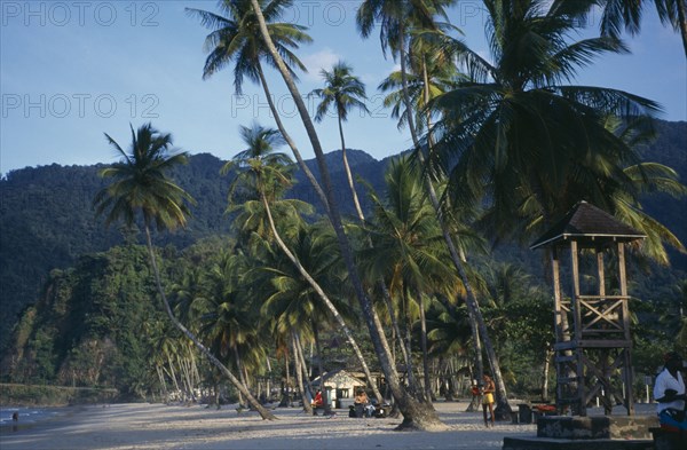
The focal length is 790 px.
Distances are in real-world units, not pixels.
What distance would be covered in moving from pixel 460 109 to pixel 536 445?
7922 millimetres

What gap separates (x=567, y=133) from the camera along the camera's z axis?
650 inches

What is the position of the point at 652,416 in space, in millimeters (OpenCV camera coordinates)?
(5105, 3163, 13016)

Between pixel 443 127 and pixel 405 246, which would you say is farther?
pixel 405 246

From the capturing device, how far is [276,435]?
73.8 feet

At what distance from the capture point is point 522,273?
4803 cm

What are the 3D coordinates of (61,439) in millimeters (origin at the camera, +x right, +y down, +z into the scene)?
(-12209, 9262, 34031)

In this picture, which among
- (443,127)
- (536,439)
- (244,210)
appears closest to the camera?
(536,439)

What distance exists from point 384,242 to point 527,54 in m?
11.9

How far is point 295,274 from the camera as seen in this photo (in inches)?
1427

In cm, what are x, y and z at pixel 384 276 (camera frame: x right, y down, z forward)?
(144, 182, 2783)

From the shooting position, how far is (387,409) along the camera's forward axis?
3050 cm

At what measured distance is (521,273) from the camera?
47719mm

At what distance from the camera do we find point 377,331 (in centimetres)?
2084

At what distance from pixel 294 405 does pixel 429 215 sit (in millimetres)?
30930

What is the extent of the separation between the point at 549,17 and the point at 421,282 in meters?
11.0

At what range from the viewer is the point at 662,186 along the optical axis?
95.6 feet

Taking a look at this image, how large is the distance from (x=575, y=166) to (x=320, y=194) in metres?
7.20

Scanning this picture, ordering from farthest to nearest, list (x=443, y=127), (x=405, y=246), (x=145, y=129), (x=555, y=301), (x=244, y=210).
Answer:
(x=244, y=210) → (x=145, y=129) → (x=405, y=246) → (x=443, y=127) → (x=555, y=301)

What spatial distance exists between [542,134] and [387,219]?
11844 millimetres

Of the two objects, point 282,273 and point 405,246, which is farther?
point 282,273

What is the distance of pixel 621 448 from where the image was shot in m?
11.9

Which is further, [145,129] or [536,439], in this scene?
[145,129]
